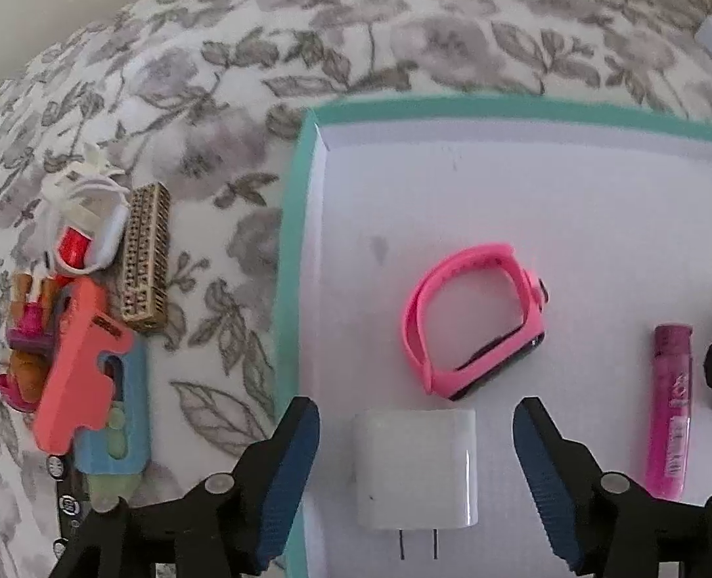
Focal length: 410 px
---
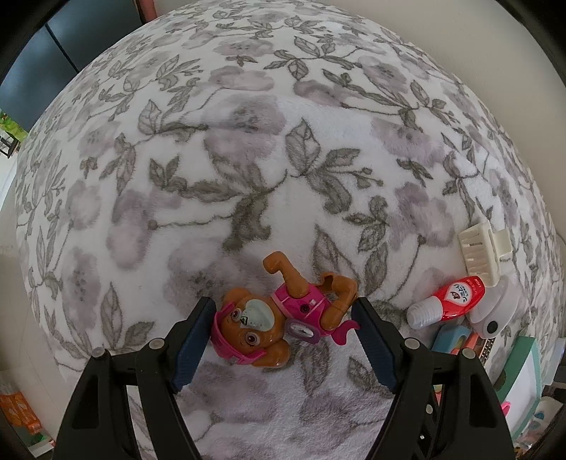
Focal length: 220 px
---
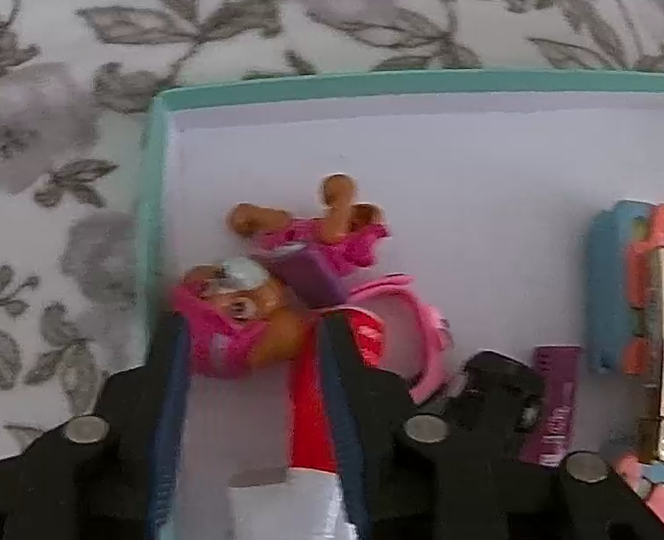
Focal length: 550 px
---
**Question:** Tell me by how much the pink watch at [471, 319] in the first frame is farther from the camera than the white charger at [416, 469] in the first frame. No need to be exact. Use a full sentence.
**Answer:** The pink watch at [471, 319] in the first frame is 4cm farther back.

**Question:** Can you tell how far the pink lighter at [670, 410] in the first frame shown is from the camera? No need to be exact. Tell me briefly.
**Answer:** Depth: 13cm.

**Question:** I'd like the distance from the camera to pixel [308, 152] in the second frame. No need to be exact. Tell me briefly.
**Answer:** That's 15cm.

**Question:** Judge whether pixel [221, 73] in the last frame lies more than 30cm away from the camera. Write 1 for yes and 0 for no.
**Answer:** 0

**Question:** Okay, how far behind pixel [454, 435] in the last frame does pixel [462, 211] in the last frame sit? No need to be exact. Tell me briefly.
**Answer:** 13cm behind.

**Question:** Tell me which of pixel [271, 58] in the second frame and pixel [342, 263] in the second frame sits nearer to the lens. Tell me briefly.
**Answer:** Pixel [342, 263] in the second frame is nearer.

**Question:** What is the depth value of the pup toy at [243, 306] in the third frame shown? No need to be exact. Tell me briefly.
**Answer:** Its depth is about 17cm.

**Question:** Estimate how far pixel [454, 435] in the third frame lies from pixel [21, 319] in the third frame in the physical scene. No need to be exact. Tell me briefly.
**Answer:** I'd say 18cm.

